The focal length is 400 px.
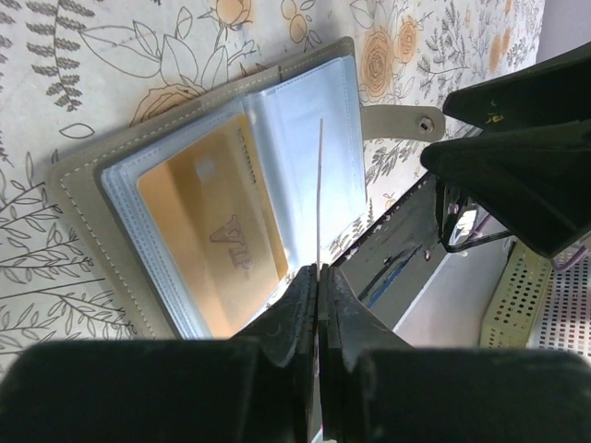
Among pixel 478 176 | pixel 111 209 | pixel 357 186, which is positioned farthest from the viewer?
pixel 357 186

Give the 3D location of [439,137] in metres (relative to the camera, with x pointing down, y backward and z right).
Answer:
(-0.048, -0.218, 0.081)

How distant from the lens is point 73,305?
13.5 cm

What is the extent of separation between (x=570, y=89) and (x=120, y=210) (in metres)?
0.21

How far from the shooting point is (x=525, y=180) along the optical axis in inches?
6.85

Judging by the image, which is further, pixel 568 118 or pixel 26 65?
pixel 568 118

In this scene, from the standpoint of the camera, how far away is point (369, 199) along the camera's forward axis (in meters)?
0.28

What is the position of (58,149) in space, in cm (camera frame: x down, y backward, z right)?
(-2.1, -12.1, -6.9)

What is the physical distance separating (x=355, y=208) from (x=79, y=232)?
0.499 ft

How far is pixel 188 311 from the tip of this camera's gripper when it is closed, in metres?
0.05

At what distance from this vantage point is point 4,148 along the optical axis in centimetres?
11.2

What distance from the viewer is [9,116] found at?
11.1 cm

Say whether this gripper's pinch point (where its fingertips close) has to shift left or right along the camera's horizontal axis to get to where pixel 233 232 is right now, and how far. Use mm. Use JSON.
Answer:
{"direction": "left", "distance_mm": 35}

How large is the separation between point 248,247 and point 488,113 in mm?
153

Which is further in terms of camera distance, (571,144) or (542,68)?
(542,68)

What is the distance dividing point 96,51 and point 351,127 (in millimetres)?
127

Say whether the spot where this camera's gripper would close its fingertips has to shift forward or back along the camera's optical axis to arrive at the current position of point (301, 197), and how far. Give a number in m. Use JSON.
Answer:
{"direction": "forward", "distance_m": 0.053}

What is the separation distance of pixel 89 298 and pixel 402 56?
0.23 meters

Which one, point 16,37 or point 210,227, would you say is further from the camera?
point 210,227

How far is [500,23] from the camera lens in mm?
413

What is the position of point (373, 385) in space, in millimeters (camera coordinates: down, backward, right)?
(13, -31, 6)

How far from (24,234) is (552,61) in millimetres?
235

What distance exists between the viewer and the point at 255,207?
0.17 metres

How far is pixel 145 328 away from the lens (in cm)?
15.6

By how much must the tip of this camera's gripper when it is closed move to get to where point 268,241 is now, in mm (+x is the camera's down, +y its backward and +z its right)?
(-11, -38, -22)

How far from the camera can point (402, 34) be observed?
0.844 ft

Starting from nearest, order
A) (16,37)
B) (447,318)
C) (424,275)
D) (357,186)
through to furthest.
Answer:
(16,37), (357,186), (424,275), (447,318)
